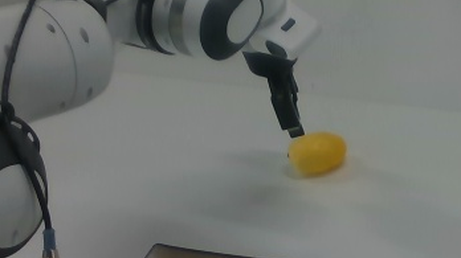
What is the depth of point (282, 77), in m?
1.108
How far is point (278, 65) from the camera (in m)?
1.090
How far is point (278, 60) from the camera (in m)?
1.084
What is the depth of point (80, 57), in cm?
73.9
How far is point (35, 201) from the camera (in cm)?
64.9
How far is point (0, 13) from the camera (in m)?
0.715
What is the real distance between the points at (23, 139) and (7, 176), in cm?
4.5
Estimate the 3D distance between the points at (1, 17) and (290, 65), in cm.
46.9
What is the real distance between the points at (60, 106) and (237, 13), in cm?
27.1
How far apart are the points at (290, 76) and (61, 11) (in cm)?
44.1
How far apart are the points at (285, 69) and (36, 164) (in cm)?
49.7
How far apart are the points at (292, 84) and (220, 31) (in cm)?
22.5
